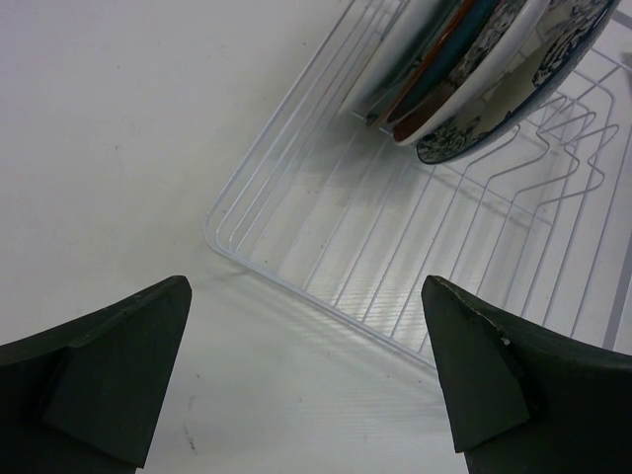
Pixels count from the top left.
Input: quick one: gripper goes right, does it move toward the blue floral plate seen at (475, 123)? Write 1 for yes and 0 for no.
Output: 1
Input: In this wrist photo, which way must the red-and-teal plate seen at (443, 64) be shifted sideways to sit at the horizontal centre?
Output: left
